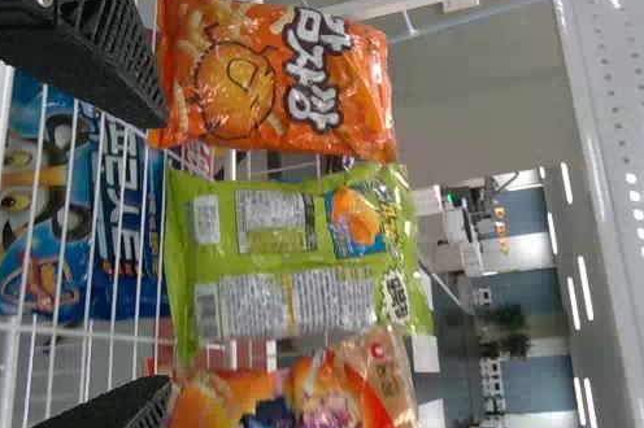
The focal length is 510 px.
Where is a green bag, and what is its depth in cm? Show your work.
Pixel: (270, 260)
Edge pixels: (165, 268), (416, 237)
Apparent size = sqrt((416 - 165)^2 + (268 - 237)^2) = 253 px
Physical size: about 22.1 cm
Distance = focal length * physical size / apparent size = 510 * 22.1 / 253 = 44.5 cm
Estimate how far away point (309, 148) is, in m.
0.469
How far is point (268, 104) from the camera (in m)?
0.455
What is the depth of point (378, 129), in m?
0.472
